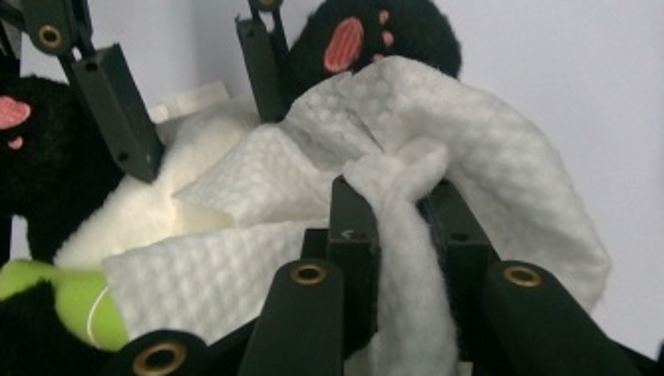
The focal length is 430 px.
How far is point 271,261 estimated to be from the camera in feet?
0.31

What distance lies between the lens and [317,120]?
10.3 cm

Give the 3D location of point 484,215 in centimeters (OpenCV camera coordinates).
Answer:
(3.4, 0.6, 9.6)

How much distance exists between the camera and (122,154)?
13.4cm

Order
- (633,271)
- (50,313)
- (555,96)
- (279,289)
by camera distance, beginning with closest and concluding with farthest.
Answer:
1. (279,289)
2. (50,313)
3. (633,271)
4. (555,96)

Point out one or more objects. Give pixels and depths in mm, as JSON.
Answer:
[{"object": "limp white embossed paper wipe", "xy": [480, 182], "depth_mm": 93}]

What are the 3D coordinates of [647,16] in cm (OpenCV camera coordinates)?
(22.6, -12.2, 29.5)

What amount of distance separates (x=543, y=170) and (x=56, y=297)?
12.8 centimetres

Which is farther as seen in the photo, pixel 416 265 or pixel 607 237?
pixel 607 237

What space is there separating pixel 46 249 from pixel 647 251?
0.27 m

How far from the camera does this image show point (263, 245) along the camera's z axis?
9.4cm

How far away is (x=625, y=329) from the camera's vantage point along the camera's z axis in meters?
0.21

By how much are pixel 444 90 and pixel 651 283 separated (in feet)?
0.69

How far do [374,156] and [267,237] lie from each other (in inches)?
1.20

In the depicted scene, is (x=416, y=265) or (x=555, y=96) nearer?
(x=416, y=265)

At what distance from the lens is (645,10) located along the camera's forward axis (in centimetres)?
29.7

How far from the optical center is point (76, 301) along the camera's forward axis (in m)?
0.11

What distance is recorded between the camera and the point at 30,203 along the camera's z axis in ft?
0.41
